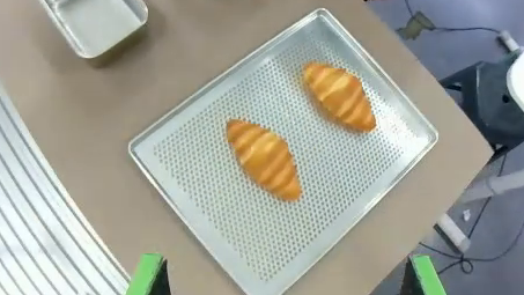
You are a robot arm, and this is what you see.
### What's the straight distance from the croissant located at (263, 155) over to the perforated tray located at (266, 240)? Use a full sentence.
Measured point to point, the croissant located at (263, 155) and the perforated tray located at (266, 240) are 124 mm apart.

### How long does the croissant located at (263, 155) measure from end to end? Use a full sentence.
At full length, the croissant located at (263, 155) measures close to 143 mm.

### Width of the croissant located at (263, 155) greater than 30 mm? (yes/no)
Yes

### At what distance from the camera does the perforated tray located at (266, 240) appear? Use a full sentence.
The camera is separated from the perforated tray located at (266, 240) by 591 mm.

